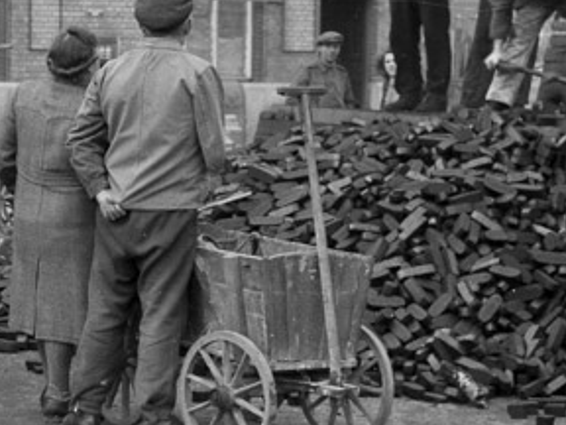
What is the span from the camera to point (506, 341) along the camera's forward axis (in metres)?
10.0

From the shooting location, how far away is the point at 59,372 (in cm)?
836

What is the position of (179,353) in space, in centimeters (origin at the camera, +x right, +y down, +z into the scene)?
(-49, 67, 806)

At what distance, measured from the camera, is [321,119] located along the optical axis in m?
13.4

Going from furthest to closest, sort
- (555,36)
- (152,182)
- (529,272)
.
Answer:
(555,36), (529,272), (152,182)

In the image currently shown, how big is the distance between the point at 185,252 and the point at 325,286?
2.28 ft

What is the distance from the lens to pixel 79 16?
25348mm

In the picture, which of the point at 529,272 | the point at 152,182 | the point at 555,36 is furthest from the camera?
the point at 555,36

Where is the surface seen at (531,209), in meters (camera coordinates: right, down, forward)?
(1.60, -0.02, 10.94)

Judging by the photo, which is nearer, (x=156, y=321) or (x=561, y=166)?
(x=156, y=321)

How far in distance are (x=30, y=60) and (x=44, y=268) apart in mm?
17335

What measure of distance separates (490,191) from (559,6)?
1.79 meters

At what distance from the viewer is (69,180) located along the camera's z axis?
812 centimetres

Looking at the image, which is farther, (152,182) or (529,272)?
(529,272)

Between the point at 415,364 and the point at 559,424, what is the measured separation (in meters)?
1.03

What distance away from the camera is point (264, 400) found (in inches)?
296

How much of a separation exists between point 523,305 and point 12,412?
3371 millimetres

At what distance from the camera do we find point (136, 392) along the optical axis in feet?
25.6

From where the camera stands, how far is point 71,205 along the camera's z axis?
8.14 meters

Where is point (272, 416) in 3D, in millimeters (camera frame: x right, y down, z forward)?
(-50, 886, 7418)

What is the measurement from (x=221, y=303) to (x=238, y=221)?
3.86 metres

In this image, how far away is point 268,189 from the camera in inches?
468

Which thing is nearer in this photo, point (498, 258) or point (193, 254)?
point (193, 254)
